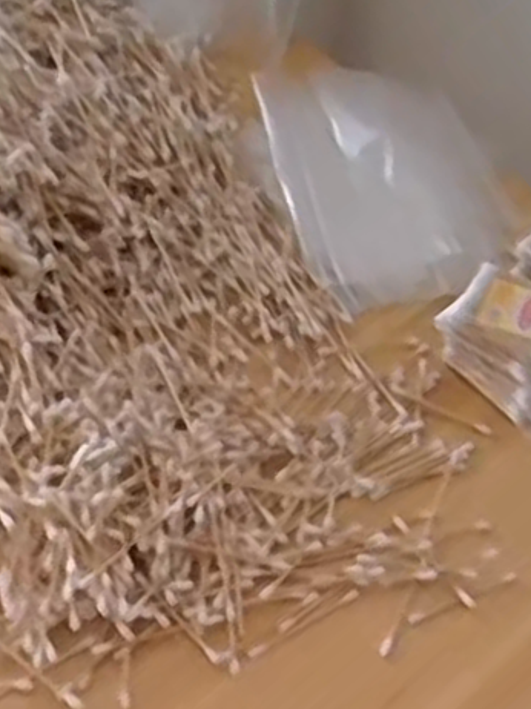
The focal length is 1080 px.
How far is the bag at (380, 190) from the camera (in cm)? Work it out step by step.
Edge pixels: (279, 188), (498, 188)
Actual size ≈ 15.5 cm
Size in the image = 498 - 279 = 219 px
Depth = focal length · actual size / size in the image = 1080 · 15.5 / 219 = 76.4 cm
